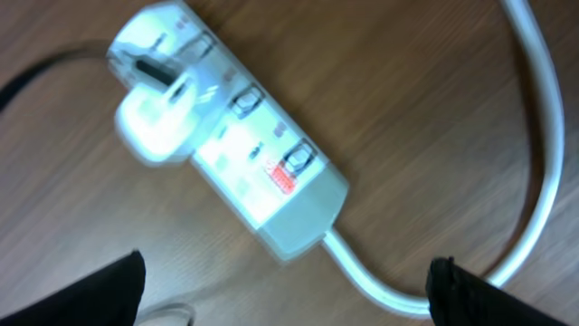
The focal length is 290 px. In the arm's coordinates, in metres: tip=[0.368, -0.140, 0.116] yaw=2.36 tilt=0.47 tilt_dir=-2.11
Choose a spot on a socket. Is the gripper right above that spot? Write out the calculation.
Socket: at (237, 148)
Spot straight below the gripper: (306, 218)
Gap right in the image ~ -0.047 m
Gap up in the image ~ 0.046 m
Image right, in the arm's axes = (cos(yaw), sin(yaw)) = (cos(2.36), sin(2.36)) = (-0.710, 0.704)
Image up, in the arm's axes = (-sin(yaw), cos(yaw)) = (-0.704, -0.710)
Move = gap right * image right + gap up * image up = -0.047 * (-0.710, 0.704) + 0.046 * (-0.704, -0.710) = (0.001, -0.066) m
Target = tip + move = (0.368, -0.140) + (0.001, -0.066) = (0.369, -0.206) m
Length of the move = sqrt(0.001**2 + (-0.066)**2) = 0.066 m
Lined up (within 0.02 m)? 0.066 >= 0.02, so no
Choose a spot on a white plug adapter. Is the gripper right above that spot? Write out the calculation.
White plug adapter: at (159, 129)
Spot straight below the gripper: (306, 218)
Gap right in the image ~ -0.087 m
Gap up in the image ~ 0.057 m
Image right, in the arm's axes = (cos(yaw), sin(yaw)) = (cos(2.36), sin(2.36)) = (-0.710, 0.704)
Image up, in the arm's axes = (-sin(yaw), cos(yaw)) = (-0.704, -0.710)
Move = gap right * image right + gap up * image up = -0.087 * (-0.710, 0.704) + 0.057 * (-0.704, -0.710) = (0.022, -0.102) m
Target = tip + move = (0.368, -0.140) + (0.022, -0.102) = (0.390, -0.242) m
Length of the move = sqrt(0.022**2 + (-0.102)**2) = 0.104 m
Lined up (within 0.02 m)? 0.104 >= 0.02, so no
